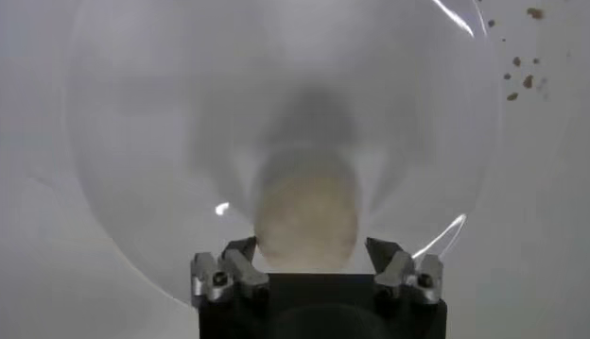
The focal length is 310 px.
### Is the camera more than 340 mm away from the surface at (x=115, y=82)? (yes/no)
No

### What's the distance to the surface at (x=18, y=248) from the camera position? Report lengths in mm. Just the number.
239

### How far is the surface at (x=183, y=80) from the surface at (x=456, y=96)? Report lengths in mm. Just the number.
211

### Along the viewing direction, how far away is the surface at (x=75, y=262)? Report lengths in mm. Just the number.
244

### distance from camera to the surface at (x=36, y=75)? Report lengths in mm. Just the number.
229

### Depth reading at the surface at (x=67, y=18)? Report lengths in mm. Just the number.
226

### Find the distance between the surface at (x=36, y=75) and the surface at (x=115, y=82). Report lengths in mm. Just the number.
64

